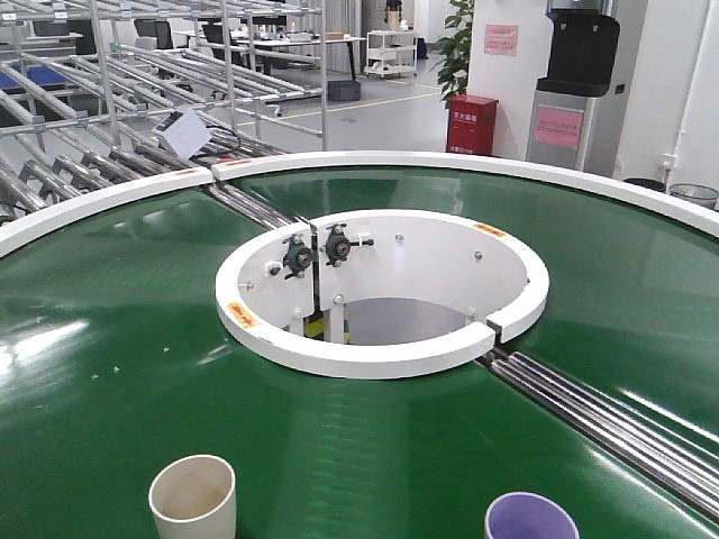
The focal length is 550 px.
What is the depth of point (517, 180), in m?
1.697
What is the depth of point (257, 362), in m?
0.859
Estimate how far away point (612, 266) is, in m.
1.170
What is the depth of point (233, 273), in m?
1.053
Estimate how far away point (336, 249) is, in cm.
129.1
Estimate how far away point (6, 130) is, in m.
1.973
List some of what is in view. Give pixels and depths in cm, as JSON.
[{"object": "white control box", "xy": [187, 133], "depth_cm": 204.7}, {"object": "steel conveyor rollers", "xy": [618, 430], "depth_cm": 74.4}, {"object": "metal roller rack", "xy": [108, 93], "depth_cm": 223.2}, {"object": "white outer conveyor rim", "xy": [17, 229], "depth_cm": 124.0}, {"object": "green circular conveyor belt", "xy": [119, 361], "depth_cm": 88.1}, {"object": "black water dispenser", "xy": [563, 143], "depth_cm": 332.0}]
